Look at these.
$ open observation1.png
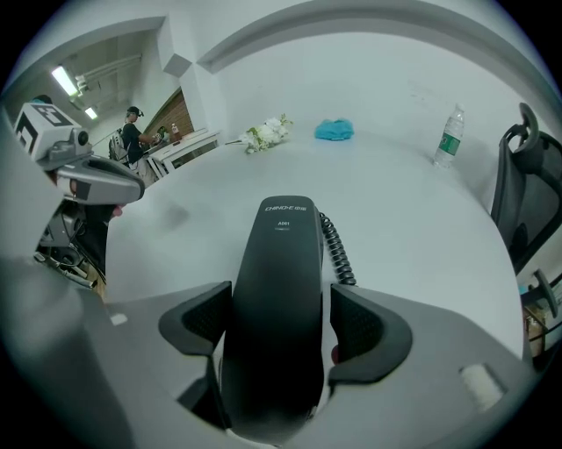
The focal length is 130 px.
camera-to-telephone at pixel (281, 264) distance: 97 millimeters.
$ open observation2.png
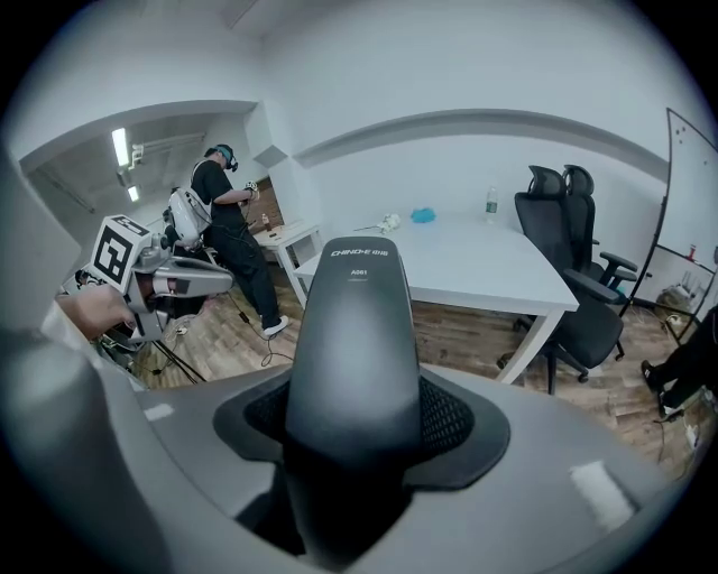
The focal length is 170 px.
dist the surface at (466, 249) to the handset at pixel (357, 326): 678 millimeters.
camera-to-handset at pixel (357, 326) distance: 85 millimeters.
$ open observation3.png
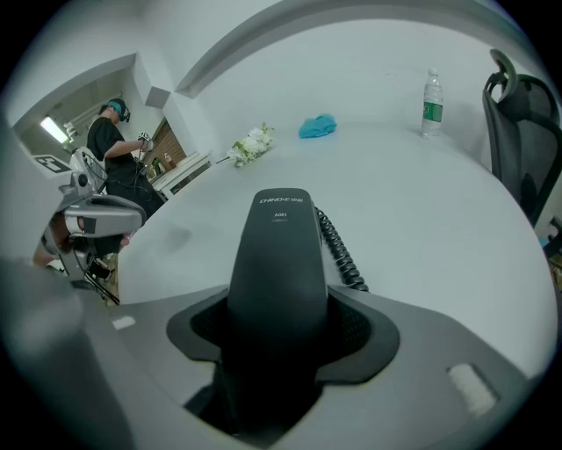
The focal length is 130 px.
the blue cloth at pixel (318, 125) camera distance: 430 millimeters.
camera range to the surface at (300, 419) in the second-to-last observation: 65 millimeters.
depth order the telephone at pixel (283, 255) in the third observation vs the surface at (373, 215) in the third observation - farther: The surface at (373, 215) in the third observation.
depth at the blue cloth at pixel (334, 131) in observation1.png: 414 millimeters.
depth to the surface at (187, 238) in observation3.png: 213 millimeters.
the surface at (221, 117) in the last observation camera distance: 944 millimeters.
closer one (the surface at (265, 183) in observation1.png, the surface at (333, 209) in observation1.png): The surface at (333, 209) in observation1.png.
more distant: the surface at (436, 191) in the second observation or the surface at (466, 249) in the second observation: The surface at (436, 191) in the second observation.
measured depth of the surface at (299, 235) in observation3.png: 98 millimeters.
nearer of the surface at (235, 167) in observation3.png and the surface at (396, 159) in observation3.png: The surface at (396, 159) in observation3.png.
